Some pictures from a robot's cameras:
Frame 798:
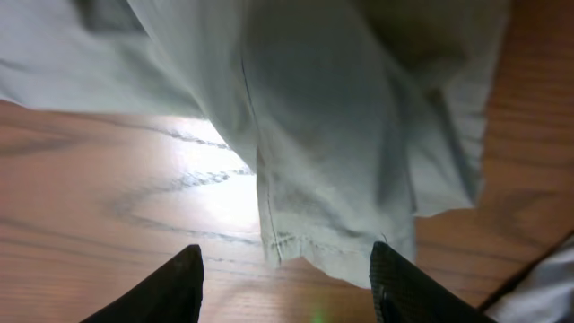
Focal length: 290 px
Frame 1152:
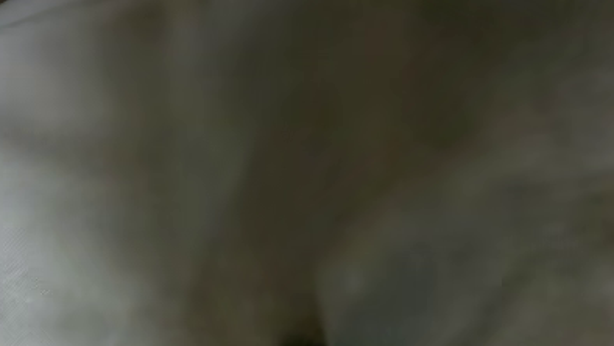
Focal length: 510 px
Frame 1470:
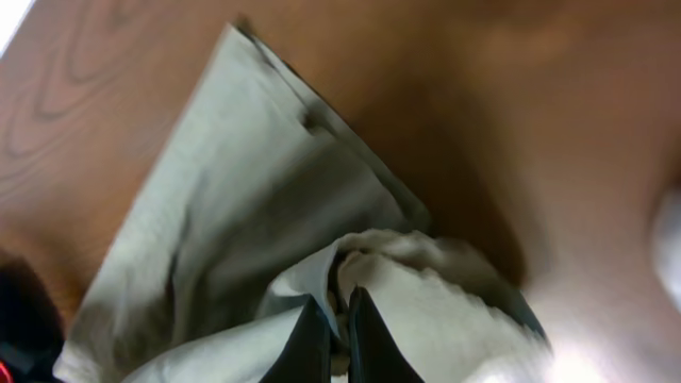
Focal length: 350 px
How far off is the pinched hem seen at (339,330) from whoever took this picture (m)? Around 0.07 m.
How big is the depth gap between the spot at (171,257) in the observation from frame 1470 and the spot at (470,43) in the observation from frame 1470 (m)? Around 0.16 m, I think.
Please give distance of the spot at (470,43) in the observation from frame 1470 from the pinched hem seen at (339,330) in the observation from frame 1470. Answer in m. 0.21 m or so.
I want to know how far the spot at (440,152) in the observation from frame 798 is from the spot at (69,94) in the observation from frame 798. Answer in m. Close to 0.17 m.
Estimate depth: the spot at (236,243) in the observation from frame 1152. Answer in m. Its depth is about 0.10 m.
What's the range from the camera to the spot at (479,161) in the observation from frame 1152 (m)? Around 0.09 m.
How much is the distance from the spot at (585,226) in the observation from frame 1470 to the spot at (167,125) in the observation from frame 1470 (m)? About 0.36 m apart.
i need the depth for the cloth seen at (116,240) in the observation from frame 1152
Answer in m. 0.10 m.
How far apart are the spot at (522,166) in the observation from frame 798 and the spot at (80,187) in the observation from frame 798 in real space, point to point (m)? Straight line: 0.26 m.
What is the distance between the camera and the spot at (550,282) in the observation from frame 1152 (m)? The camera is 0.09 m from the spot at (550,282) in the observation from frame 1152.
